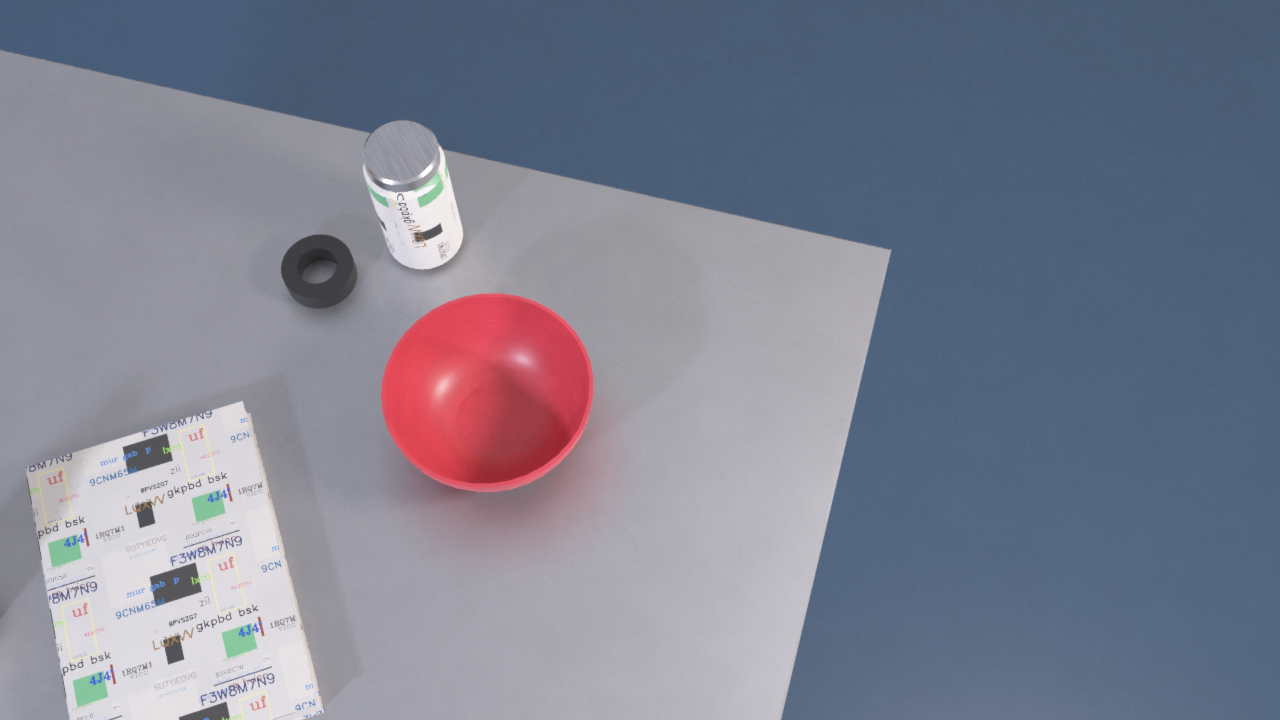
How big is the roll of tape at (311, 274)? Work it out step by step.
Actual span ≈ 5.7 cm
Endpoints: (287, 287), (351, 255)
Span in the image = √((351 − 287)² + (287 − 255)²) = 72 px
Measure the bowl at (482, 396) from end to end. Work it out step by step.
Actual span ≈ 15.5 cm
Endpoints: (415, 464), (561, 318)
Span in the image = √((561 − 415)² + (464 − 318)²) = 206 px
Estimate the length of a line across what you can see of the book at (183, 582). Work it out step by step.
Actual span ≈ 17.2 cm
Endpoints: (51, 615), (285, 557)
Span in the image = √((285 − 51)² + (615 − 557)²) = 241 px
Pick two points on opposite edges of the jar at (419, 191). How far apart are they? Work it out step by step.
Actual span ≈ 6.0 cm
Endpoints: (375, 206), (450, 181)
Span in the image = √((450 − 375)² + (206 − 181)²) = 79 px
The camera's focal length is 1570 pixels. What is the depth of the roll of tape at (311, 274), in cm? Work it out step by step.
Distance from the camera = focal length × actual span / span in the image = 1570 × 5.7 / 72 = 124.3 cm
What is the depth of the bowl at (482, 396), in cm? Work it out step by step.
Distance from the camera = focal length × actual span / span in the image = 1570 × 15.5 / 206 = 118.1 cm
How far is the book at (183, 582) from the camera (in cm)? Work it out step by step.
Distance from the camera = focal length × actual span / span in the image = 1570 × 17.2 / 241 = 112.0 cm
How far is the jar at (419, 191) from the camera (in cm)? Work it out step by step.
Distance from the camera = focal length × actual span / span in the image = 1570 × 6.0 / 79 = 119.2 cm
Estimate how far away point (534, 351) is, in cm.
122.0
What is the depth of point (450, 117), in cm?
239.6
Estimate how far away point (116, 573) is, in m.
1.148
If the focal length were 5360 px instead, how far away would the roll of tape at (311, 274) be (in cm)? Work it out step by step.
Distance from the camera = focal length × actual span / span in the image = 5360 × 5.7 / 72 = 424.3 cm
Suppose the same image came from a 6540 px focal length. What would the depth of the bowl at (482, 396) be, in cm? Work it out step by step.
Distance from the camera = focal length × actual span / span in the image = 6540 × 15.5 / 206 = 492.1 cm
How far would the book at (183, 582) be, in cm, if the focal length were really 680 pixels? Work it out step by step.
Distance from the camera = focal length × actual span / span in the image = 680 × 17.2 / 241 = 48.5 cm
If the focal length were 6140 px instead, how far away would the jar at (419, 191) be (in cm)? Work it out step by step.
Distance from the camera = focal length × actual span / span in the image = 6140 × 6.0 / 79 = 466.3 cm
